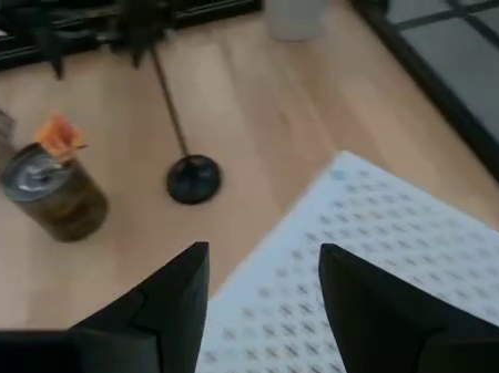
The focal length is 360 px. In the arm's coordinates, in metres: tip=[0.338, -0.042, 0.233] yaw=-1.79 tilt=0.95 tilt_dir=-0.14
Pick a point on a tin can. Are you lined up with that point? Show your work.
Tin can: at (50, 187)
Spot straight below the gripper: (274, 340)
Gap right in the picture ~ -0.203 m
Gap up in the picture ~ 0.149 m
Picture right, in the arm's axes = (cos(yaw), sin(yaw)) = (cos(-1.79), sin(-1.79)) = (-0.217, -0.976)
Picture up, in the arm's axes = (-sin(yaw), cos(yaw)) = (0.976, -0.217)
Move = gap right * picture right + gap up * picture up = -0.203 * (-0.217, -0.976) + 0.149 * (0.976, -0.217) = (0.189, 0.166) m
New position = tip + move = (0.338, -0.042) + (0.189, 0.166) = (0.527, 0.124) m
Length of the move = sqrt(0.189**2 + 0.166**2) = 0.252 m
Lined up (within 0.02 m)? 0.252 >= 0.02, so no
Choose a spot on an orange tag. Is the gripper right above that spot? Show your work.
Orange tag: at (60, 137)
Spot straight below the gripper: (274, 340)
Gap right in the picture ~ -0.202 m
Gap up in the picture ~ 0.201 m
Picture right, in the arm's axes = (cos(yaw), sin(yaw)) = (cos(-1.79), sin(-1.79)) = (-0.217, -0.976)
Picture up, in the arm's axes = (-sin(yaw), cos(yaw)) = (0.976, -0.217)
Move = gap right * picture right + gap up * picture up = -0.202 * (-0.217, -0.976) + 0.201 * (0.976, -0.217) = (0.240, 0.154) m
New position = tip + move = (0.338, -0.042) + (0.240, 0.154) = (0.578, 0.112) m
Length of the move = sqrt(0.240**2 + 0.154**2) = 0.285 m
Lined up (within 0.02 m)? 0.285 >= 0.02, so no
